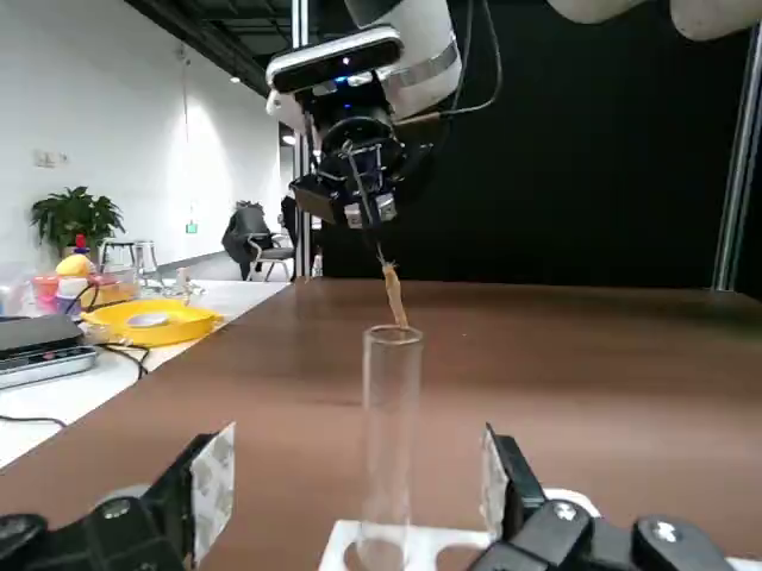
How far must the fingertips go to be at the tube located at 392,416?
approx. 17 mm
